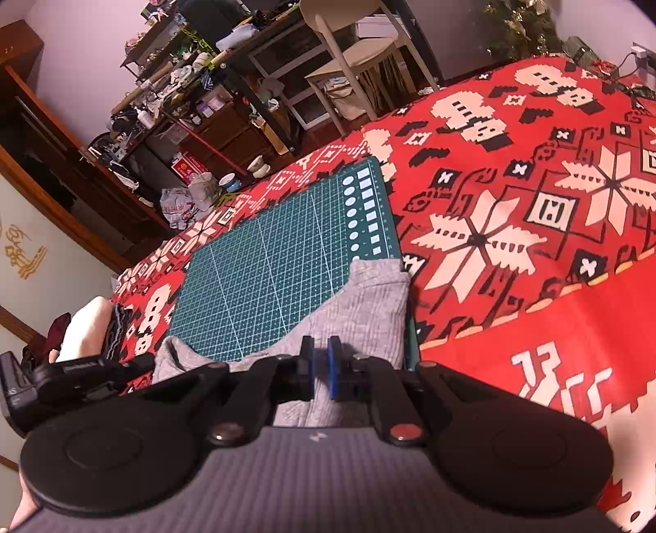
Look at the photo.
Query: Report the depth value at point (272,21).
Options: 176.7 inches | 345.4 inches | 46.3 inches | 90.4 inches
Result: 46.3 inches
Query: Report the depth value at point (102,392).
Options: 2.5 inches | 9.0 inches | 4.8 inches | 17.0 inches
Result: 9.0 inches
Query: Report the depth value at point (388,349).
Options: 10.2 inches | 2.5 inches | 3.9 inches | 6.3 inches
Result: 6.3 inches
